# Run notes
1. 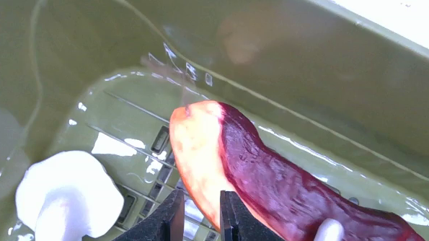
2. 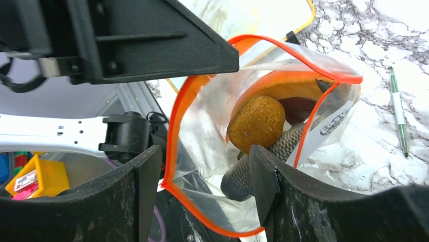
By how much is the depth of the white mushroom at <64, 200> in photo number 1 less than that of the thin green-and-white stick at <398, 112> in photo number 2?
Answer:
8.0 centimeters.
